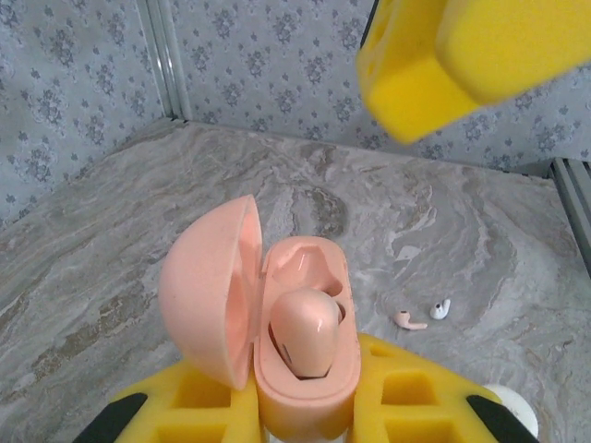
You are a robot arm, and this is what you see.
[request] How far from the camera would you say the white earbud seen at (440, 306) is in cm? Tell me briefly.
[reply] 36.1 cm or so.
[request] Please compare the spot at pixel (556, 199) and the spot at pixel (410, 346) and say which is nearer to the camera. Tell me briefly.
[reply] It's the spot at pixel (410, 346).
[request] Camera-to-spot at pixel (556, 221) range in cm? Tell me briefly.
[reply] Approximately 48.0 cm.
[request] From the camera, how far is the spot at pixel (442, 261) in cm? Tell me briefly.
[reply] It's 42.5 cm away.
